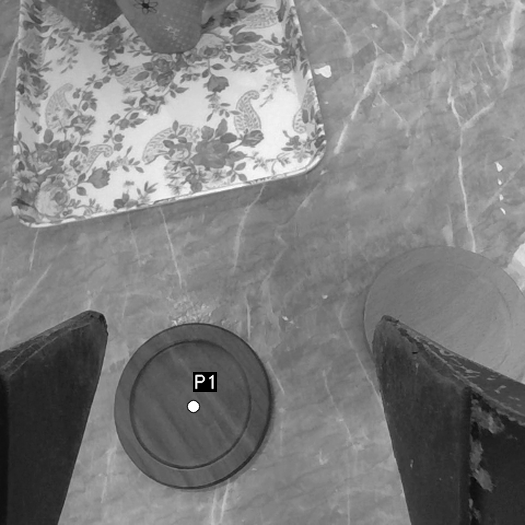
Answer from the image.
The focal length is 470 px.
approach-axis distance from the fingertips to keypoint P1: 2.5 centimetres
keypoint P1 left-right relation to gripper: Left
